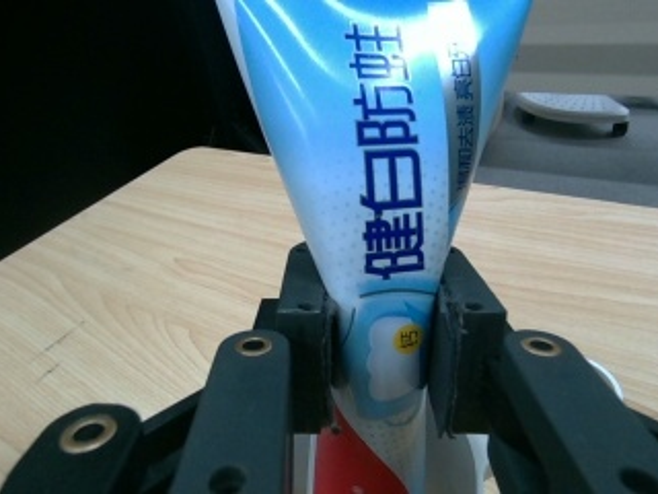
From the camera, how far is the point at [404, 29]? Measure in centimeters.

7.3 centimeters

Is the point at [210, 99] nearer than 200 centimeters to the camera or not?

yes

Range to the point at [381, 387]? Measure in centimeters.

8.5 centimeters

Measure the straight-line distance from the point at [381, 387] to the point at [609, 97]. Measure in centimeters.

203.1 centimeters

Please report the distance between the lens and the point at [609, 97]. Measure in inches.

66.9 inches

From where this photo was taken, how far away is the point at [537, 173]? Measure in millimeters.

1524 millimeters

